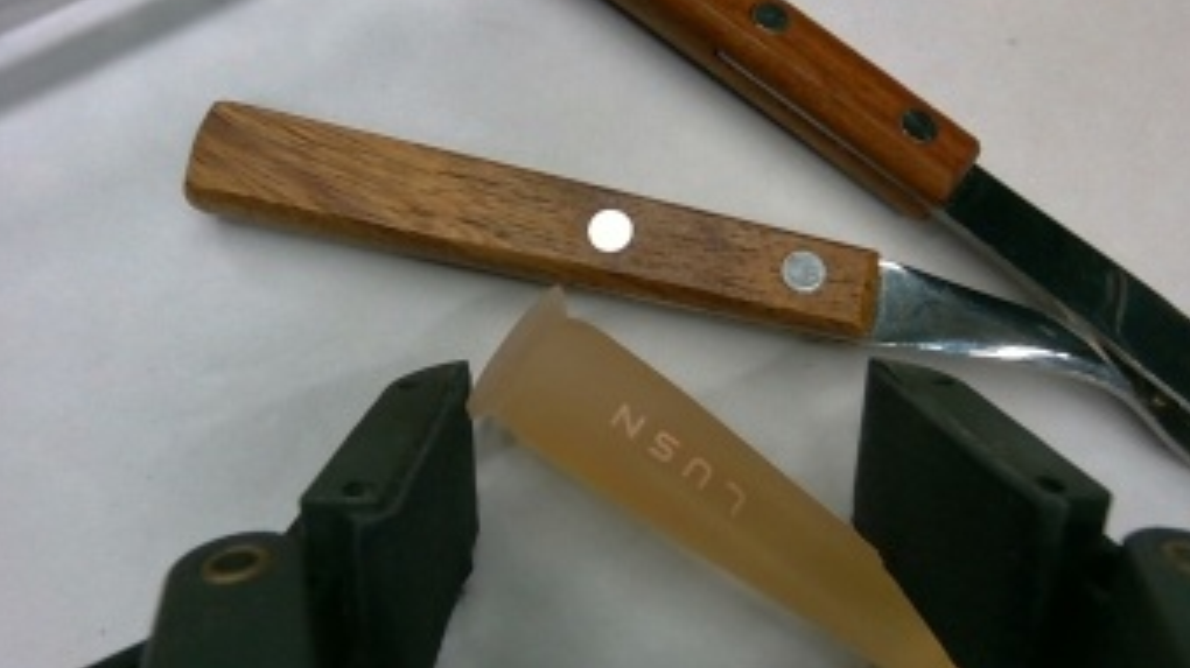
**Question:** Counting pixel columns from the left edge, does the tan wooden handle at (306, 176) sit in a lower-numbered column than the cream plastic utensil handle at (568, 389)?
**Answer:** Yes.

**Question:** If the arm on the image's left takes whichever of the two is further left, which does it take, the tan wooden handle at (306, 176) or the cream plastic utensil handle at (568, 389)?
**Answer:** The tan wooden handle.

